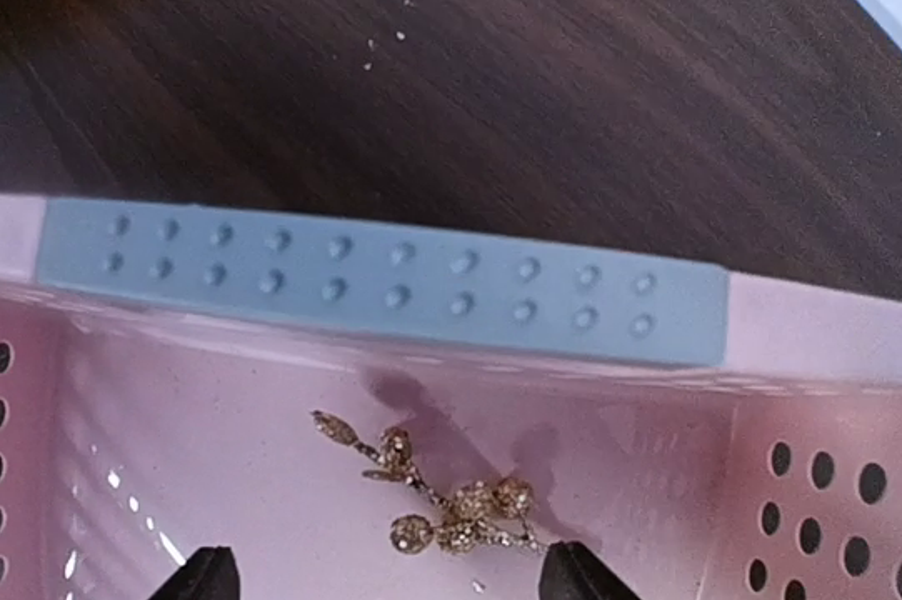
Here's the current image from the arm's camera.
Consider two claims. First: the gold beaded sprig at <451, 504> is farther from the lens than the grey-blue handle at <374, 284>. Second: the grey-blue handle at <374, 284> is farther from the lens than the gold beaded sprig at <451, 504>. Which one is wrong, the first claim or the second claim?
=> The second claim
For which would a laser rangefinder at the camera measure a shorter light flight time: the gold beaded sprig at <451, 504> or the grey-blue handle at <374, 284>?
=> The grey-blue handle
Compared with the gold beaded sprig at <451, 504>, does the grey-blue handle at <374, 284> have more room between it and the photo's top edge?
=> No
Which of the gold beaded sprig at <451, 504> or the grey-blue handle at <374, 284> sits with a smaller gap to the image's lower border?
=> The gold beaded sprig
